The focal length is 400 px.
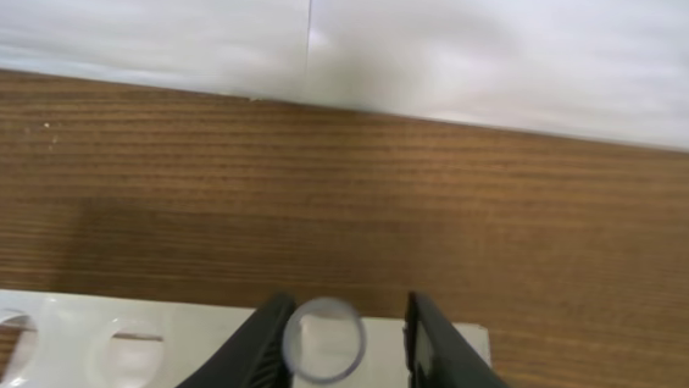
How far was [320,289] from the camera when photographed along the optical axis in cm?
21.6

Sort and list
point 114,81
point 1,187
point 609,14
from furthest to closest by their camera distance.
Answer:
point 114,81 > point 1,187 > point 609,14

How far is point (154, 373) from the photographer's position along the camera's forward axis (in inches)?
7.10

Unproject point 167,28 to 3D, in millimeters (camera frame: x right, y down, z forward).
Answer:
(-97, -91, 219)

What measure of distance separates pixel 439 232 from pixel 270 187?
0.106m

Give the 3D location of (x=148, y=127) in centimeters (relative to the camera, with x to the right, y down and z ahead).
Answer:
(-12.2, -4.1, 24.8)

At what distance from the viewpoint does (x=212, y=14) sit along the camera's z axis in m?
0.209

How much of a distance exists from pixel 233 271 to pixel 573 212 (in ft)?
0.713

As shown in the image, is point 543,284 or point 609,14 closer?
point 609,14

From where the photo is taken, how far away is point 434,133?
0.902ft

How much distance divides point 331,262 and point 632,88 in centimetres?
21.6

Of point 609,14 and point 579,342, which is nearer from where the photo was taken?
point 609,14

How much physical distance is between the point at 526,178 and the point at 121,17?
26.2 centimetres

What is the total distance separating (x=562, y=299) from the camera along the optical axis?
0.763 ft

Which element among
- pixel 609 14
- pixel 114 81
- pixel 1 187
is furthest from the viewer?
pixel 114 81

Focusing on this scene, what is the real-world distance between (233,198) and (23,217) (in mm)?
110

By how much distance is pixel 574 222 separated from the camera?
25.7cm

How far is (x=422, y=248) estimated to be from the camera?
236 mm

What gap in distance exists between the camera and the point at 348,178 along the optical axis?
0.820 feet

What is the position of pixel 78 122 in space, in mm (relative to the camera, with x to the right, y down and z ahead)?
(-162, -44, 244)

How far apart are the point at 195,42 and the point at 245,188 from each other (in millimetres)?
88

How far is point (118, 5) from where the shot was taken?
20.7cm
